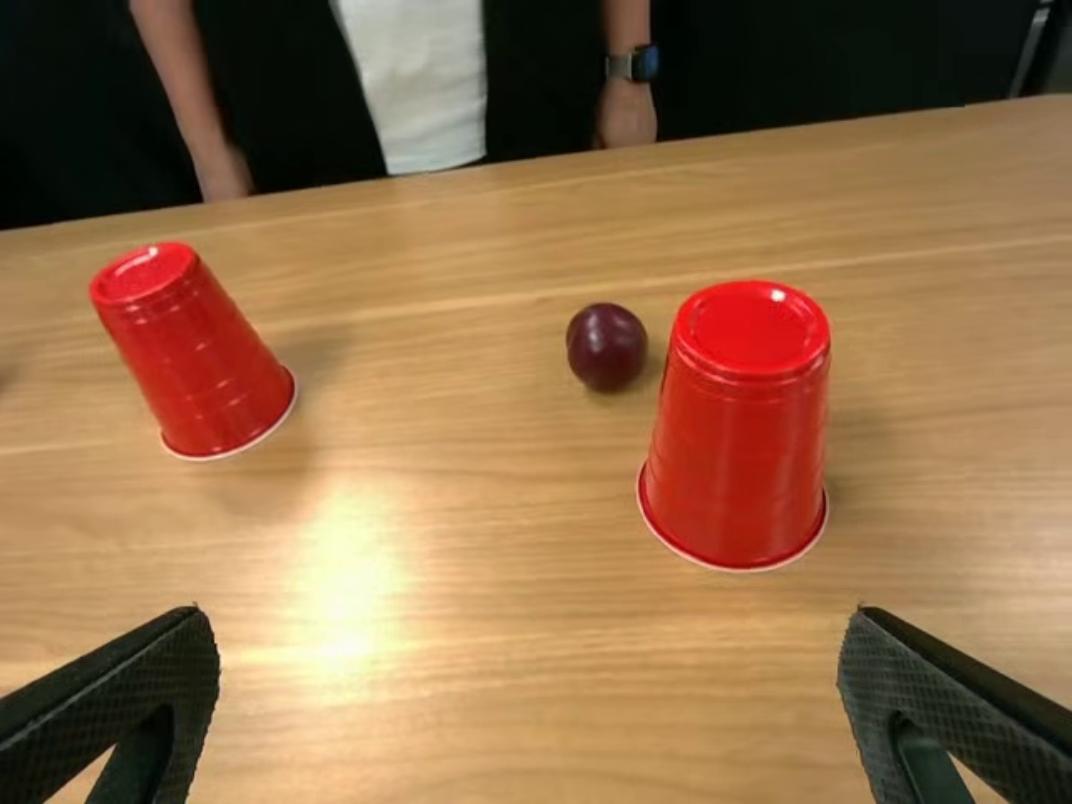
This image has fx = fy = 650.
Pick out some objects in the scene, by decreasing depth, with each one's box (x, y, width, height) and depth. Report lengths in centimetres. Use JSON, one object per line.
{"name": "smartwatch", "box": [606, 44, 54, 38], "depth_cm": 67.7}
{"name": "red plastic cup", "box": [90, 243, 206, 218], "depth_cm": 39.9}
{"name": "dark purple ball", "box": [566, 303, 82, 89], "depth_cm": 38.8}
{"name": "red plastic cup", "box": [638, 281, 193, 290], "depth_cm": 28.1}

